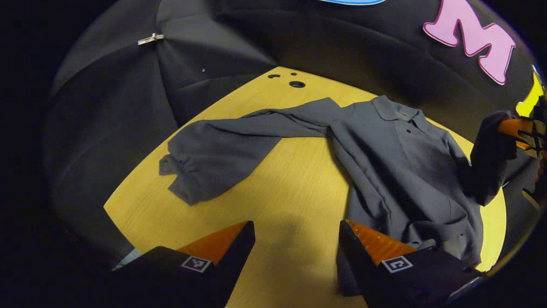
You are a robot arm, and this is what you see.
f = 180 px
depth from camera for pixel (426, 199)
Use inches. 7.2 inches
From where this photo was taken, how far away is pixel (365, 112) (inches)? 16.2 inches
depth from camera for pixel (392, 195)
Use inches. 9.0 inches
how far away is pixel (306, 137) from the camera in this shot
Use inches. 13.9 inches
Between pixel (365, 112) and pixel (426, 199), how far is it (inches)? 12.4 inches
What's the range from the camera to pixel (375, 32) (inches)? 11.5 inches
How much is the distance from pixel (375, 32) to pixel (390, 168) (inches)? 16.4 inches
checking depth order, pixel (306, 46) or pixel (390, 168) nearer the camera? pixel (390, 168)
